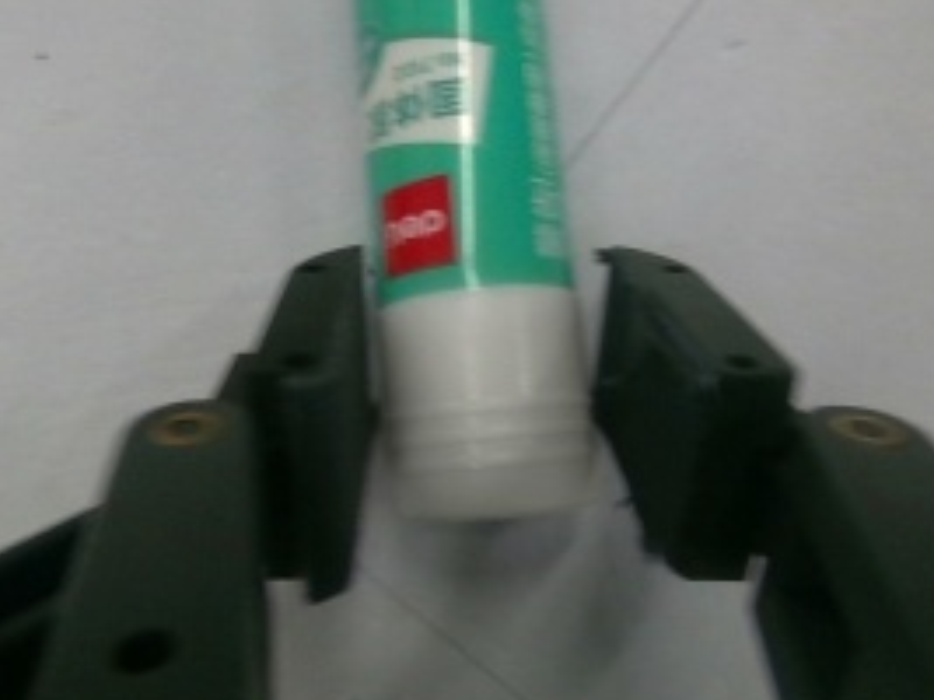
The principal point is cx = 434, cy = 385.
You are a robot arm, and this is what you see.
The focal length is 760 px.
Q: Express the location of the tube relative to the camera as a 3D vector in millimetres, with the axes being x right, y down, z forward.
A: (3, -28, 86)
